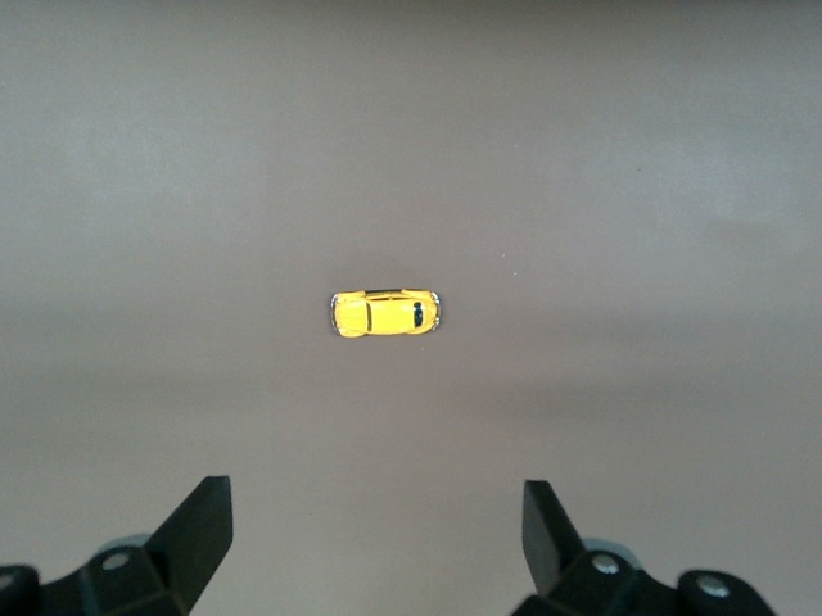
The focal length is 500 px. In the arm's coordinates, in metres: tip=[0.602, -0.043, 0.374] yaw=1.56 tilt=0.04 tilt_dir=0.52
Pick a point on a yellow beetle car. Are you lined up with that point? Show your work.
Yellow beetle car: at (398, 311)
Where the gripper would land: (393, 319)
Offset right in the picture ≈ 0.005 m
Offset up in the picture ≈ 0.008 m
Picture right, in the arm's axes = (cos(yaw), sin(yaw)) = (cos(1.56), sin(1.56)) = (0.011, 1.000)
Picture up, in the arm's axes = (-sin(yaw), cos(yaw)) = (-1.000, 0.011)
Move = offset right × picture right + offset up × picture up = 0.005 × (0.011, 1.000) + 0.008 × (-1.000, 0.011) = (-0.008, 0.005) m
New position = tip + move = (0.602, -0.043) + (-0.008, 0.005) = (0.594, -0.038) m
Distance to move = √((-0.008)² + 0.005²) = 0.009 m
Lined up (within 0.02 m)? 0.009 < 0.02, so yes
